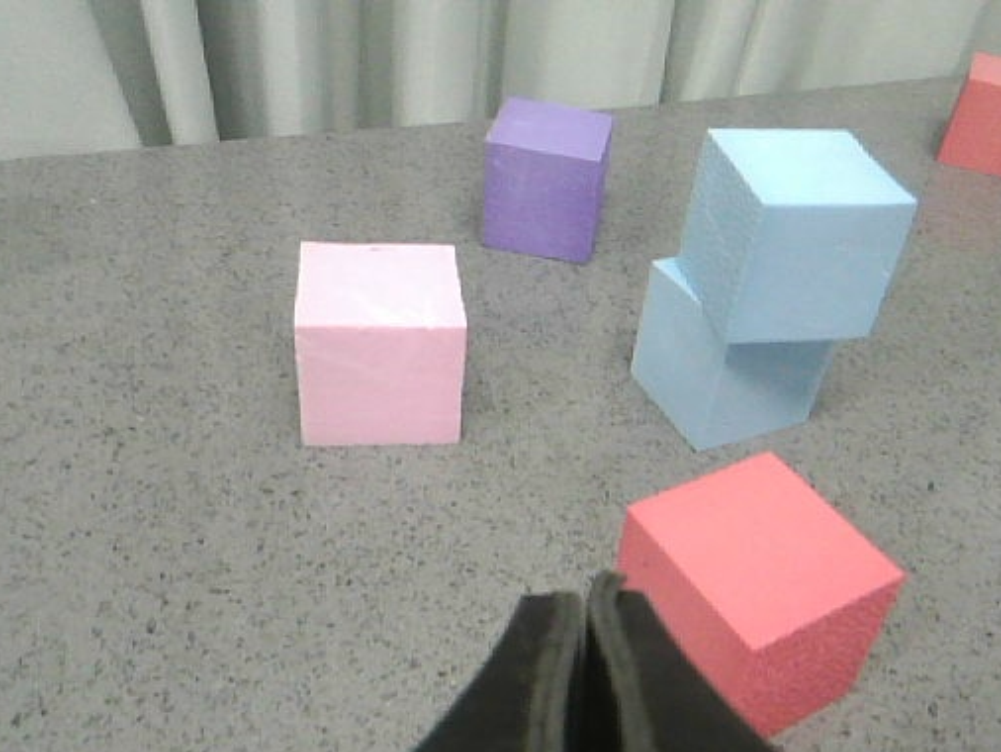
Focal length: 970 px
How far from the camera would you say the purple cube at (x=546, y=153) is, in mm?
Depth: 485 millimetres.
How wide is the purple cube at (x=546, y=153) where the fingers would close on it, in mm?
Maybe 61 millimetres.
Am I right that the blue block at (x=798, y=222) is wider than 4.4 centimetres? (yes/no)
yes
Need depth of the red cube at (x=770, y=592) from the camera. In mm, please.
Looks like 280 millimetres.
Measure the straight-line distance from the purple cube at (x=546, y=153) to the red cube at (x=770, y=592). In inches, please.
approx 11.2 inches
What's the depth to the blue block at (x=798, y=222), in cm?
Roughly 34.0 centimetres from the viewpoint.
